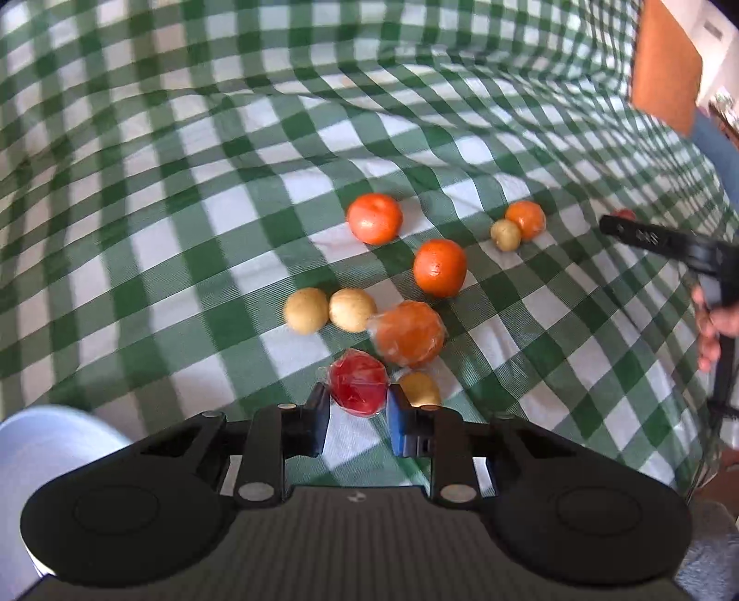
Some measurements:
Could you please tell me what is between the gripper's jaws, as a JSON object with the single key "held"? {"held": "a round red object in clear plastic wrap"}
How far from the wrapped red fruit at column 358, row 382 is the green checked cloth at column 185, row 185 (centimeters)? 21.5 cm.
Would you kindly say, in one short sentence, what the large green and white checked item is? It is a cloth spread out under the small round objects.
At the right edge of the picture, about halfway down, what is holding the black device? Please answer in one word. Hand
How far back from the lens is the wrapped red fruit at column 358, row 382 (centimeters)? 13.8 cm.
For the log: distance between the surface at column 365, row 30 and the surface at column 177, row 111 (centimeters)? 25.3 cm.
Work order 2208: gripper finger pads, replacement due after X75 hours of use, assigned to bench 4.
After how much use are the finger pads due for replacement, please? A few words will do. After X75 hours
